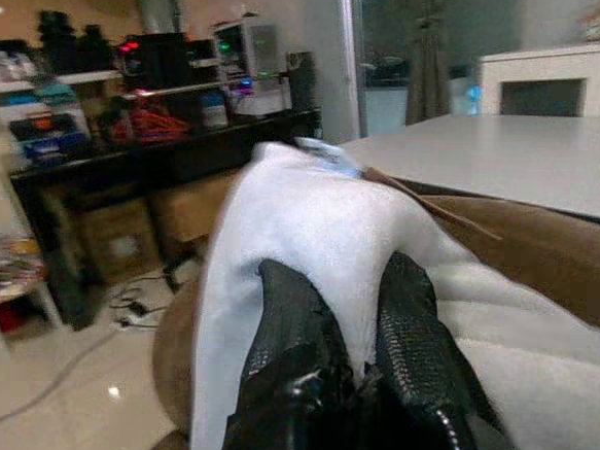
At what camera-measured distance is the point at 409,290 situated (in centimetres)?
7.2

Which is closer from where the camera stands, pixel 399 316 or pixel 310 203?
pixel 399 316

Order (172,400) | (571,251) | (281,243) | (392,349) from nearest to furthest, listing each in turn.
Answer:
1. (392,349)
2. (281,243)
3. (571,251)
4. (172,400)

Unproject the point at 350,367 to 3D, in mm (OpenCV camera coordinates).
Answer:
(8, 22, 63)

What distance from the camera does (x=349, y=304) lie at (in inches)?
2.70

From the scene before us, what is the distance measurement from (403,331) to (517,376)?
0.086ft

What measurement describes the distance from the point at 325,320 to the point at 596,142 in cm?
102.9

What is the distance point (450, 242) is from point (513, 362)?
57mm

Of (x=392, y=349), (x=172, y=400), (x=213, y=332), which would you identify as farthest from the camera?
(x=172, y=400)

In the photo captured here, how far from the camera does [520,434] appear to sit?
0.07m

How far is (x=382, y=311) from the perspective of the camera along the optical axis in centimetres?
6.8

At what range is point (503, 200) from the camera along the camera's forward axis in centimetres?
62.0

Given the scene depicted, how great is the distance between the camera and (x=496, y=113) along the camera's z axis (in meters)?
1.25

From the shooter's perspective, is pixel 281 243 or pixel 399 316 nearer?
pixel 399 316

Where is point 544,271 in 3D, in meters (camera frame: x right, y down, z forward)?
(0.291, 0.055, 0.489)

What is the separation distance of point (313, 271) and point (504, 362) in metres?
0.04

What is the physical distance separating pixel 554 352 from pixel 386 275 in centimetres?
3.4

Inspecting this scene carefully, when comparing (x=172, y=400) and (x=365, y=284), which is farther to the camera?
(x=172, y=400)

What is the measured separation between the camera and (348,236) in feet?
0.26

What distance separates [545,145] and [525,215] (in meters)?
0.43

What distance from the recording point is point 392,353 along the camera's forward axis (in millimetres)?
62

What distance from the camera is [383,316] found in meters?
0.07

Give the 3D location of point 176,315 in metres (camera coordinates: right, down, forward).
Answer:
(-0.205, 0.151, 0.694)
